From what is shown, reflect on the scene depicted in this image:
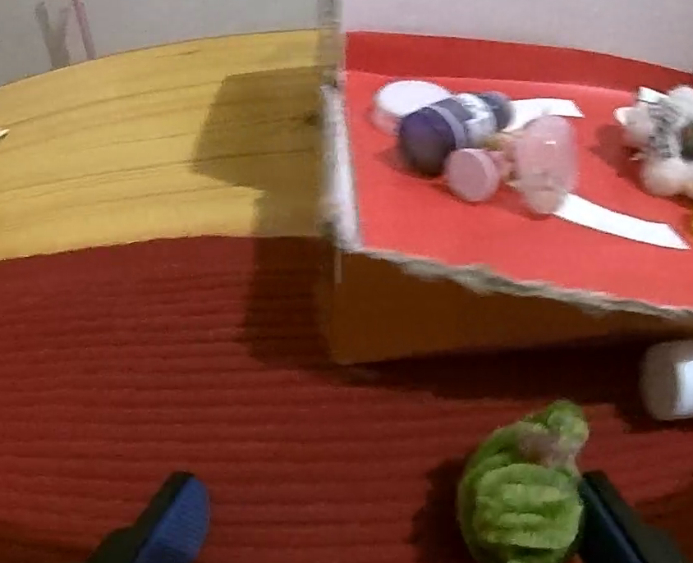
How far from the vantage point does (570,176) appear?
0.609 ft

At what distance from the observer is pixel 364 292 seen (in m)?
0.114

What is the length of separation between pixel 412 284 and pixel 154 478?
0.274ft

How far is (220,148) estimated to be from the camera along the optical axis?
0.238 m

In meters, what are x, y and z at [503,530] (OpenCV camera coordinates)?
(0.031, 0.049, 0.088)

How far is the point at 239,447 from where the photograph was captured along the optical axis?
12.5cm

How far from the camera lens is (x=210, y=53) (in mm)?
344

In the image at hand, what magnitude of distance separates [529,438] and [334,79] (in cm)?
13.2

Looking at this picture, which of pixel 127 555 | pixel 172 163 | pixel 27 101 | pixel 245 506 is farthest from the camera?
pixel 27 101

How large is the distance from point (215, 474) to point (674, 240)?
0.635 ft

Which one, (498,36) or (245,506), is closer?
(245,506)

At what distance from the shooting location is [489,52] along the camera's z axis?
267 mm

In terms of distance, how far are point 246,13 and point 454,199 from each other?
1.190m

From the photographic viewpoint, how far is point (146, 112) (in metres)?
0.275

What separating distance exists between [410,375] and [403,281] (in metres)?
0.042

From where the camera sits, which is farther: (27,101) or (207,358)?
(27,101)

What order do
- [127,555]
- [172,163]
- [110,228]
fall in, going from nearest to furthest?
[127,555], [110,228], [172,163]

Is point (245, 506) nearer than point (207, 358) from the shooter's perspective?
Yes

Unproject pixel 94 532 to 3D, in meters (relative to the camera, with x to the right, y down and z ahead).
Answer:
(-0.068, 0.063, 0.107)

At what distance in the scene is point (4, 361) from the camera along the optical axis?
145mm

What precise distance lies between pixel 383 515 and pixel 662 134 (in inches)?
8.29

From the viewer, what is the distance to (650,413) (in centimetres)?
12.8

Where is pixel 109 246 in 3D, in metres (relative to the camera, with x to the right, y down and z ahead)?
(-0.093, -0.016, 0.183)
